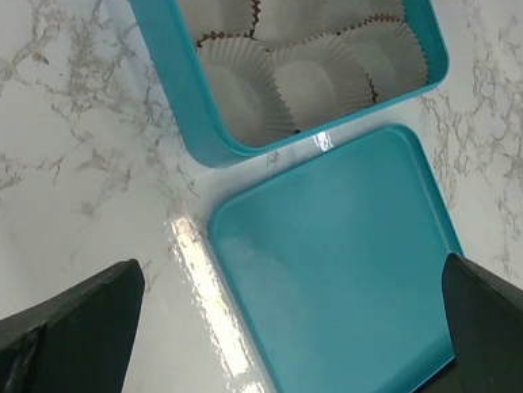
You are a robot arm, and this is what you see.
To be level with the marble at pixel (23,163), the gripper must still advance 12.1 cm.
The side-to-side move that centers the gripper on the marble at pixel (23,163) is 14.7 cm to the left.
